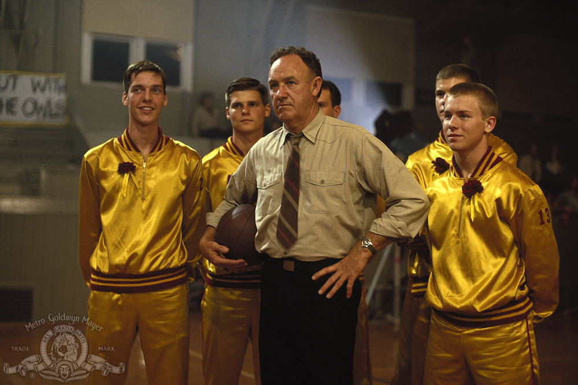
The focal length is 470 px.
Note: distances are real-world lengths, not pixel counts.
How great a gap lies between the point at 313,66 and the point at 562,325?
187 inches

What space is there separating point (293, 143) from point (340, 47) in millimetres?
6447

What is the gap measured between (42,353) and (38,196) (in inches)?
109

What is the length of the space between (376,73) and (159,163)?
6.50 meters

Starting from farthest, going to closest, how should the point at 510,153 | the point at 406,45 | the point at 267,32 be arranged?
the point at 406,45, the point at 267,32, the point at 510,153

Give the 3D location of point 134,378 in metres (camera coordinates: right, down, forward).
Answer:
(-1.04, 1.26, 3.18)

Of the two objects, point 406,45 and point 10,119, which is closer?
point 10,119

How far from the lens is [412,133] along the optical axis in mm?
5106

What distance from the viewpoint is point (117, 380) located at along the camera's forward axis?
6.80 ft

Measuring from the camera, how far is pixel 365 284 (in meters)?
5.51

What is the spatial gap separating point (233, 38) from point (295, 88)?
213 inches

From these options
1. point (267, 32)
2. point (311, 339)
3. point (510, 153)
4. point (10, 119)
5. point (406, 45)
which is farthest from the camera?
point (406, 45)

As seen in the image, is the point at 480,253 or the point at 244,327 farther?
the point at 244,327

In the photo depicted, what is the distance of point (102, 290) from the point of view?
6.78 feet

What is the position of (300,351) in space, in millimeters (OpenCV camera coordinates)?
(42, 566, 1673)

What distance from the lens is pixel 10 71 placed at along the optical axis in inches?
146

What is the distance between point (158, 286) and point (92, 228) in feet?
1.41

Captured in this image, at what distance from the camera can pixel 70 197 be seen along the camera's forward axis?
4.79 metres

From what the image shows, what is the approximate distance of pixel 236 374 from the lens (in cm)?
237

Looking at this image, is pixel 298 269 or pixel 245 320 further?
pixel 245 320

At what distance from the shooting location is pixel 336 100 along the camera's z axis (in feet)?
9.48

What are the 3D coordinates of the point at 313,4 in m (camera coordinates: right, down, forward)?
(0.37, -2.85, 7.16)

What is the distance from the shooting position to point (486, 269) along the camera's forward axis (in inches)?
69.4
